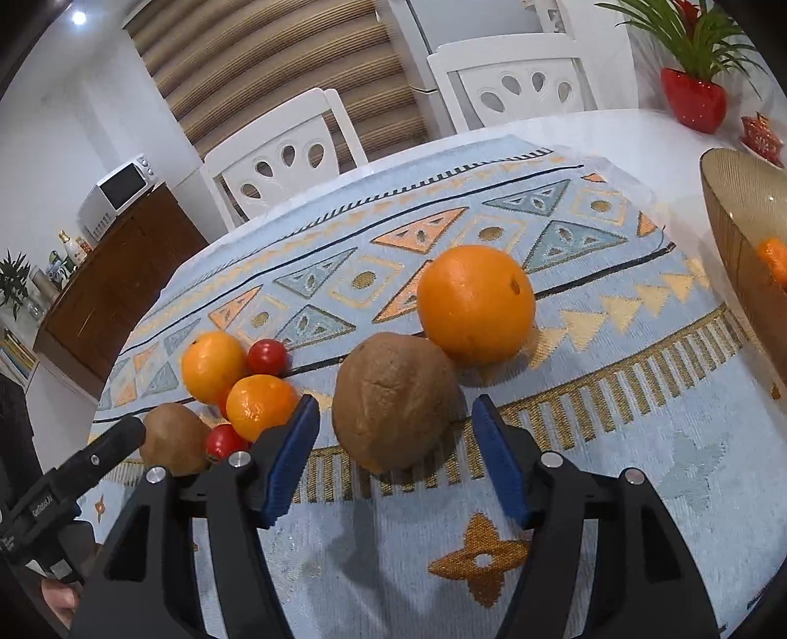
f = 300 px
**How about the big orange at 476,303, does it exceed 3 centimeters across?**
yes

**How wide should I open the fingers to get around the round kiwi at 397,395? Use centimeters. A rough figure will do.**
5 centimeters

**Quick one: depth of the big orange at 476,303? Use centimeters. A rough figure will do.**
12 centimeters

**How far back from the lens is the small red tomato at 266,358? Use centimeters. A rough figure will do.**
19 centimeters

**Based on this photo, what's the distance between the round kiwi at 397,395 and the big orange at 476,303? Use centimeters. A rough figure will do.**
5 centimeters

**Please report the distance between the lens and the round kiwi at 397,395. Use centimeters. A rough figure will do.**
11 centimeters

